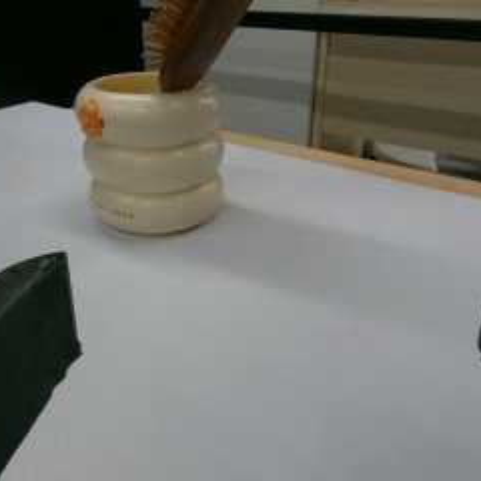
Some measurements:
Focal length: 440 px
Q1. If the photo were flipped upside down, which of the brown wooden hairbrush or the cup would end up nearer the top edge?
A1. The cup.

Q2. Would tapping the cup from the left move it closer to the middle of the image?
A2. Yes.

